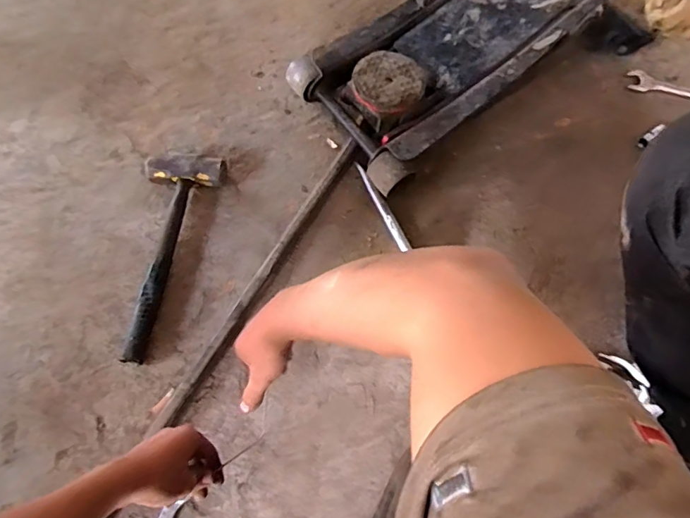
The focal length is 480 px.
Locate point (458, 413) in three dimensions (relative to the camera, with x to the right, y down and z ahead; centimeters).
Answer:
(4.7, 6.4, 20.3)

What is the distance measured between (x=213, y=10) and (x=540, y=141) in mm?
617

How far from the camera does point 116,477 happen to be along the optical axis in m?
0.427

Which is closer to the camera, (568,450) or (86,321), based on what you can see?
(568,450)

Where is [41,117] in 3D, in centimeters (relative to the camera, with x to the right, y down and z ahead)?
(-50.2, -23.5, 78.4)

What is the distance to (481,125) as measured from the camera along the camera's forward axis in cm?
79.1

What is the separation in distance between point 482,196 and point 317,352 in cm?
34.9

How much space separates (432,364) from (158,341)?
0.510 meters

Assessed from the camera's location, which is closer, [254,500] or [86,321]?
[254,500]

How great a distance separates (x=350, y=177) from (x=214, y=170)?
8.18 inches

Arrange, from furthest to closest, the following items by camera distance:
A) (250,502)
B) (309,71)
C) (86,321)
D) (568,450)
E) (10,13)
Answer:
(10,13), (309,71), (86,321), (250,502), (568,450)

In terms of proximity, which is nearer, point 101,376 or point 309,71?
point 101,376

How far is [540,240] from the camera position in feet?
2.395

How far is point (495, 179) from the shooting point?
76.3 cm

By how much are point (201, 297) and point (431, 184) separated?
0.385 metres

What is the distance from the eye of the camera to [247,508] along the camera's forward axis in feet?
1.969

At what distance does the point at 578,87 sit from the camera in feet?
2.770

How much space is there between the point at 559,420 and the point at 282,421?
1.644 feet

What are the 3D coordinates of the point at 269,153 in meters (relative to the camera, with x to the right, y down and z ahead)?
(-0.120, -0.168, 0.761)

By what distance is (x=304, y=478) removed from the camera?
611 millimetres

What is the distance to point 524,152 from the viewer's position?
2.562 feet

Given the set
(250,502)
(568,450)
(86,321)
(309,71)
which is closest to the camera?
(568,450)

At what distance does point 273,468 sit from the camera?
0.617 meters
